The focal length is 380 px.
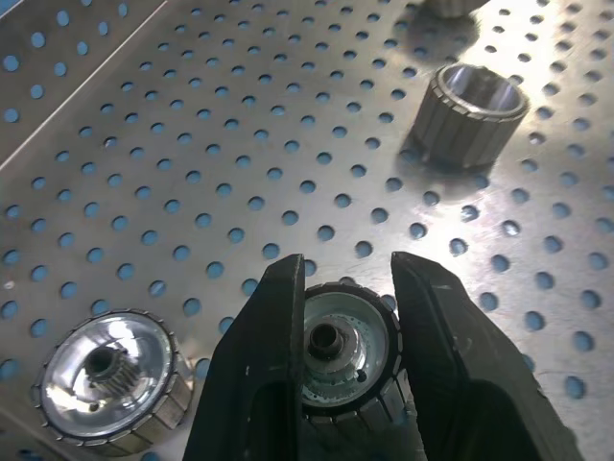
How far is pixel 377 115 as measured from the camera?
0.16 meters

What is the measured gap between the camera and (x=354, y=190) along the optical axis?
14.7cm

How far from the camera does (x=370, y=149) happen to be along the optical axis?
15.5cm

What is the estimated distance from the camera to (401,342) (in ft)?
0.29

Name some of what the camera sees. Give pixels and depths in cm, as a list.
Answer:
- metal roller (341, 351): 9.1 cm

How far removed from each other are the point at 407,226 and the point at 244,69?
11.0cm

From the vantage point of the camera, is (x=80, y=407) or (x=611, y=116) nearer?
(x=80, y=407)

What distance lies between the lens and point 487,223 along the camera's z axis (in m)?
0.14

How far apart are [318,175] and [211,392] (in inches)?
4.10

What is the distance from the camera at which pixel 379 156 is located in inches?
6.02

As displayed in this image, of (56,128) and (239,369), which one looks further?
(56,128)

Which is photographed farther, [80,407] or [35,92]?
[35,92]

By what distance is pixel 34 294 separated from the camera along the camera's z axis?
137 millimetres

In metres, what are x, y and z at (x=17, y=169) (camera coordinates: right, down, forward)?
(-0.126, -0.027, 0.163)

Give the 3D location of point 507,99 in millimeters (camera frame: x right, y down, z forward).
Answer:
(72, -48, 136)

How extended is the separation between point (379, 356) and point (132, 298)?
0.09 m

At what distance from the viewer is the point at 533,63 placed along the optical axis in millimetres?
172

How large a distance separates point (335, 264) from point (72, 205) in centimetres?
11.0
